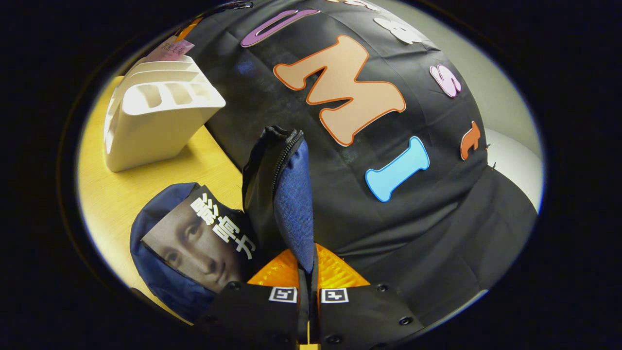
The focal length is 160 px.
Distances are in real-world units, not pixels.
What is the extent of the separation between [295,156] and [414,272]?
2.892 ft

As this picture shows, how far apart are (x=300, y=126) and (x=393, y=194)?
45.3cm

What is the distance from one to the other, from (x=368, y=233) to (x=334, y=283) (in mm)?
646

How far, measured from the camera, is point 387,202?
56.7cm

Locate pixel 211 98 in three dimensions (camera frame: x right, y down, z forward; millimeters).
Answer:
(-208, -192, 233)

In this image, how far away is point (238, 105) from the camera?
1.411 ft

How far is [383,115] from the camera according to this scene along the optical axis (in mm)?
418

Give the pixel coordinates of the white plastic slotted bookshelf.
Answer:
(155, 121)

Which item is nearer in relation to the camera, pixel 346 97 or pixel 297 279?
pixel 297 279

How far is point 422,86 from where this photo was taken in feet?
1.16

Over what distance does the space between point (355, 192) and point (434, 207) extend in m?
0.49

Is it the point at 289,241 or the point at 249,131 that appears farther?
the point at 249,131

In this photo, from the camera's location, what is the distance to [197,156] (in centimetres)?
36.0

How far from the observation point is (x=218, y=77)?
0.39 metres

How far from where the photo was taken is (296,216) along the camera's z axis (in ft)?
0.31

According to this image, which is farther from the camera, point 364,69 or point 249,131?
point 249,131

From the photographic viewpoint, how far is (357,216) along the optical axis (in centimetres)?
58.8

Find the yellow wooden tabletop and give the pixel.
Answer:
(116, 194)

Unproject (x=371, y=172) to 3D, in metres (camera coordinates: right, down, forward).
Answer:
(0.211, -0.025, 0.515)
